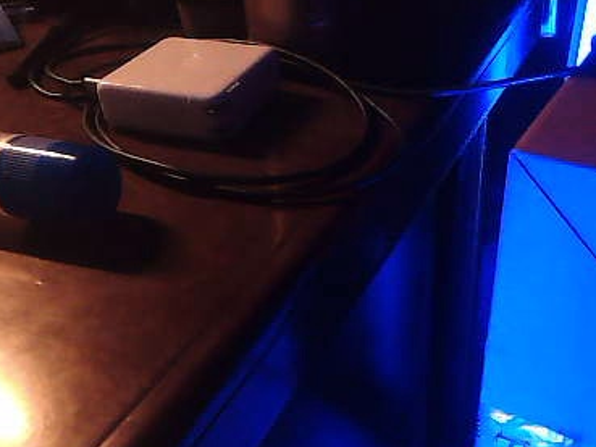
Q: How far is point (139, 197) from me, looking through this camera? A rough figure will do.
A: 15 in.
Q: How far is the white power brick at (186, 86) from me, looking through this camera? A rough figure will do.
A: 16 in.
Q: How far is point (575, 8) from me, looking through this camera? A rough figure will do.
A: 25 in.
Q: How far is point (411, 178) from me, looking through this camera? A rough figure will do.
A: 16 in.
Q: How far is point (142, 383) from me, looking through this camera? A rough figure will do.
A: 10 in.
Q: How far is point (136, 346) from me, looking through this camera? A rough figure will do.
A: 11 in.
